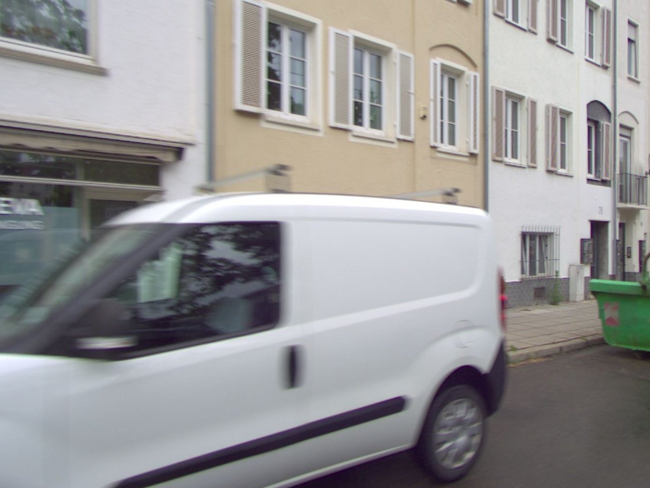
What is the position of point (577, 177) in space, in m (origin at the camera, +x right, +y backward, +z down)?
(6.99, -13.83, -1.77)

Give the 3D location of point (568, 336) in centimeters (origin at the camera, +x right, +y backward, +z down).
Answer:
(407, -836, 150)

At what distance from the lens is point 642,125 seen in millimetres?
16118

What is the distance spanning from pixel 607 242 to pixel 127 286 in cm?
1551

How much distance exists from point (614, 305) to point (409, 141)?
482 centimetres

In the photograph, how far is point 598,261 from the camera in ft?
49.2

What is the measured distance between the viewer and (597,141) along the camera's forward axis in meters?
14.8

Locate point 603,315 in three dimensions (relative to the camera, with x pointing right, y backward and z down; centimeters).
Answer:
(416, -743, 103)

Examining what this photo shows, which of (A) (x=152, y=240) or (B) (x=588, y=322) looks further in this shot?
(B) (x=588, y=322)

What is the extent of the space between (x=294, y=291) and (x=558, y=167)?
12.4 metres

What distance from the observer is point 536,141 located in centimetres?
1269

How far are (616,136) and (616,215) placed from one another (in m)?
2.29

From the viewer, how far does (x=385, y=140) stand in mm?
9830

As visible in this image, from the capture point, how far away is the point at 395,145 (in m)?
9.99

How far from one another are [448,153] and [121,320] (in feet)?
28.0

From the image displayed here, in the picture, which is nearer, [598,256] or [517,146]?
[517,146]

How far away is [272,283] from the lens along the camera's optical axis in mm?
2661

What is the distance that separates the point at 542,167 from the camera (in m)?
12.9

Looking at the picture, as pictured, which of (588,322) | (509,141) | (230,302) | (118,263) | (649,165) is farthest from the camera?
(649,165)

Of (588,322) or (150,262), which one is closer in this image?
(150,262)

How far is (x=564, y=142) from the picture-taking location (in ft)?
46.0

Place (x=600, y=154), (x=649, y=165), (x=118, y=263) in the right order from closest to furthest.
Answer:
(x=118, y=263), (x=600, y=154), (x=649, y=165)

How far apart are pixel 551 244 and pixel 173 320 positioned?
11.9m
